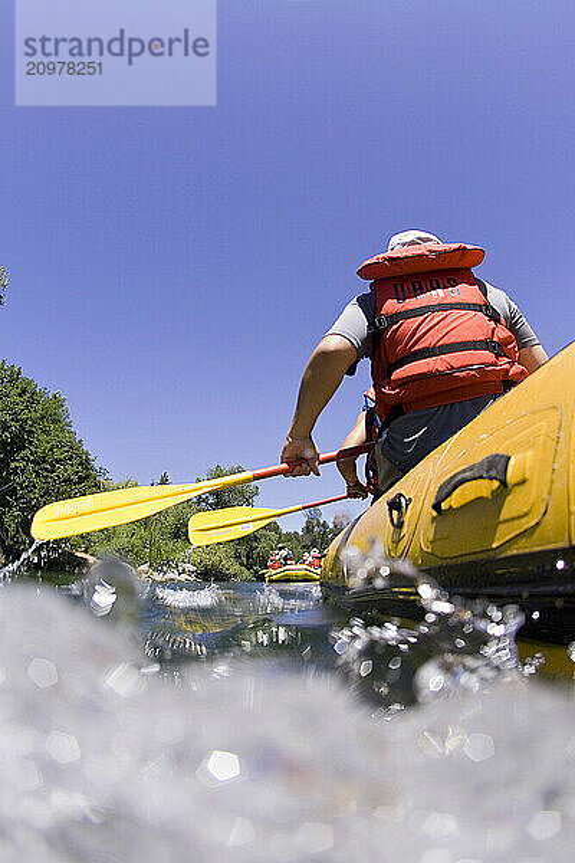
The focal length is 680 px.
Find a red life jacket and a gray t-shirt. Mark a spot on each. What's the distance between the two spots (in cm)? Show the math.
Red life jacket: at (436, 330), depth ≈ 193.0 cm
Gray t-shirt: at (365, 321), depth ≈ 205.9 cm
Difference in the image plane ≈ 19.1 cm
Depth difference = 205.9 - 193.0 = 12.9 cm
Distance = √(difference in the image plane² + depth difference²) = √(19.1² + 12.9²) = 23.0 cm
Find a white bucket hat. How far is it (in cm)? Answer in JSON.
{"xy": [411, 239], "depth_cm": 224.2}
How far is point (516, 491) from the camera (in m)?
1.235
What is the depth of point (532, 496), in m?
1.204
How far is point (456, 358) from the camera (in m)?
1.896
